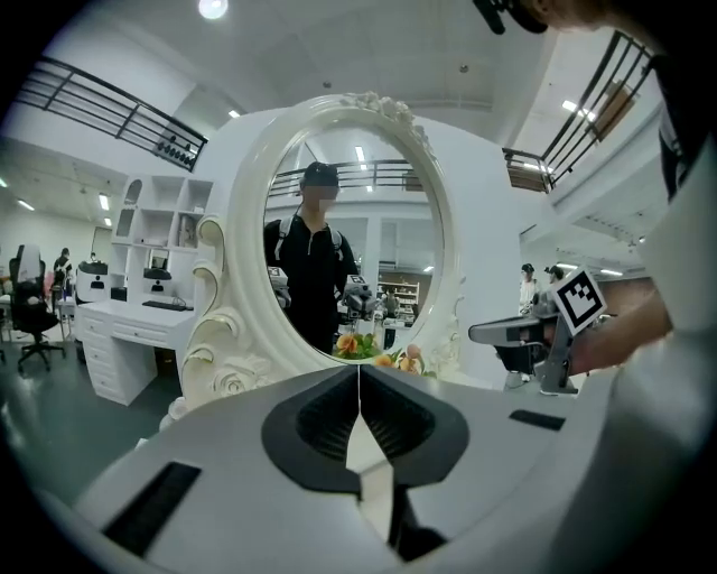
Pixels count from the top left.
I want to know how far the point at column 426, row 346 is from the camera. roughly 38.0 centimeters
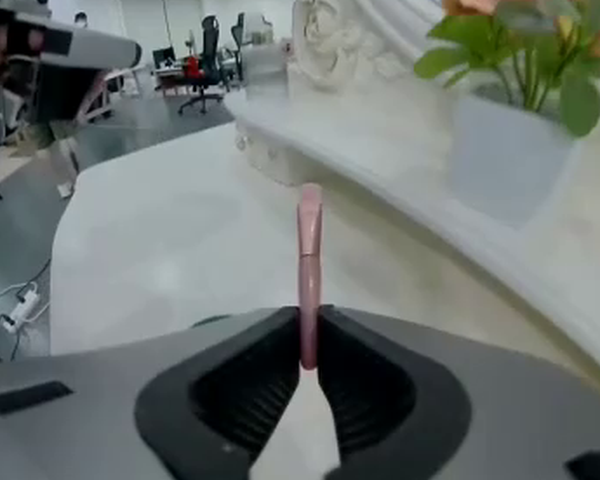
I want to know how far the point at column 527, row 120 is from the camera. roughly 9.1 centimeters
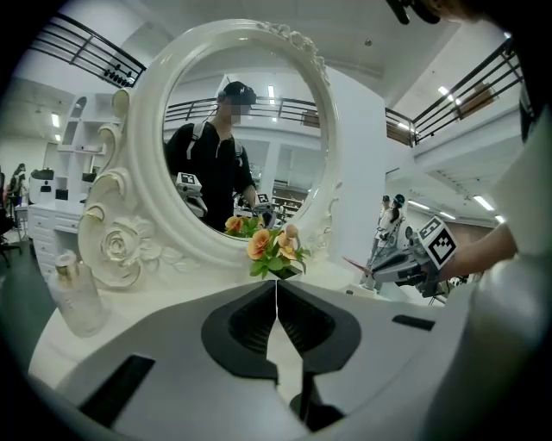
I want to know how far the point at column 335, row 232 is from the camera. roughly 52.1 centimeters
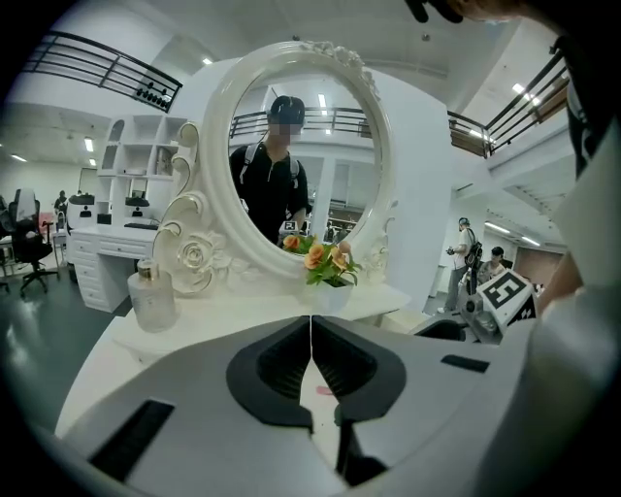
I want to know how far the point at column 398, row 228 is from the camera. roughly 53.3 centimeters
